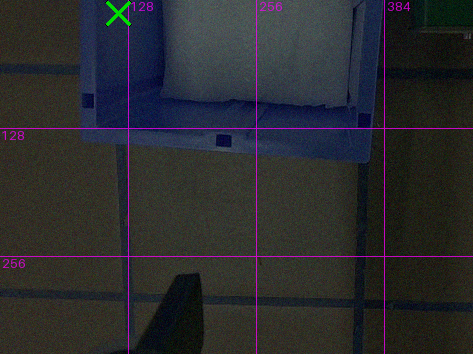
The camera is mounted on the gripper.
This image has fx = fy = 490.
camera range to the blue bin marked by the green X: 0.356 meters
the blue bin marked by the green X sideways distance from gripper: 0.153 meters to the left
